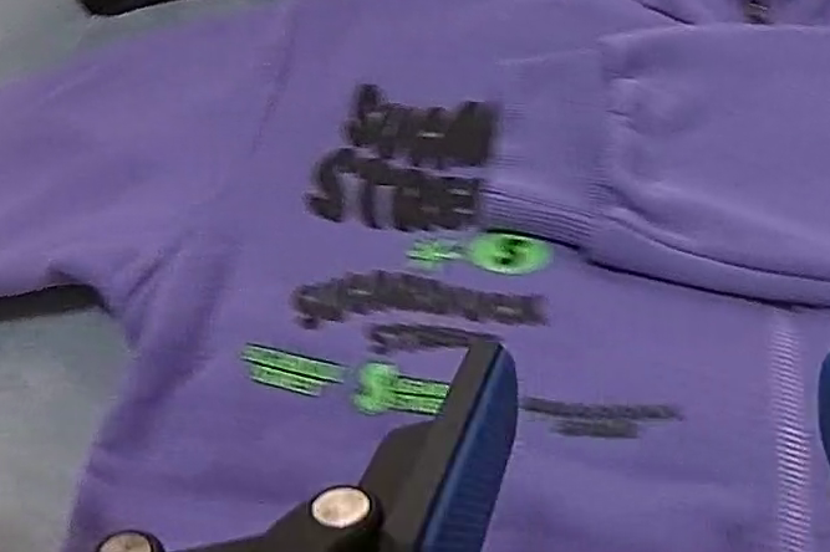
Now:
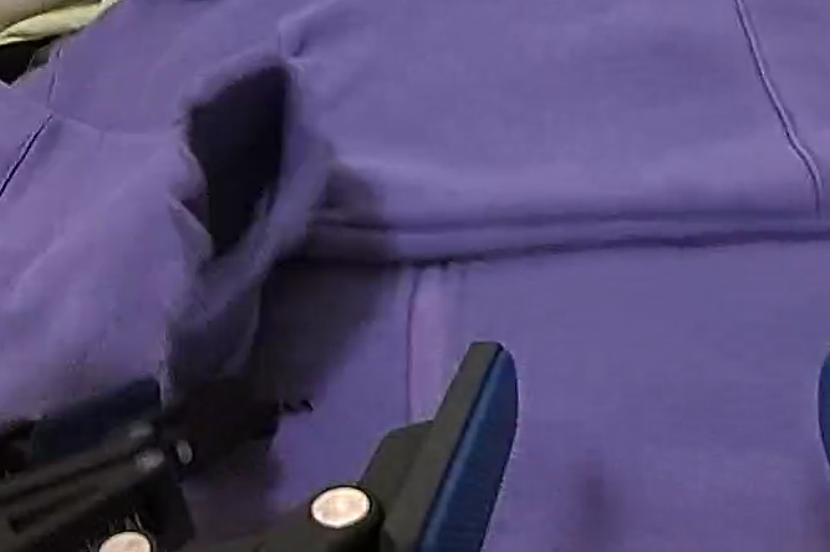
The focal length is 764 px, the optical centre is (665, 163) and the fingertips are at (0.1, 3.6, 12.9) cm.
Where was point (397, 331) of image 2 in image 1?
[752, 359]
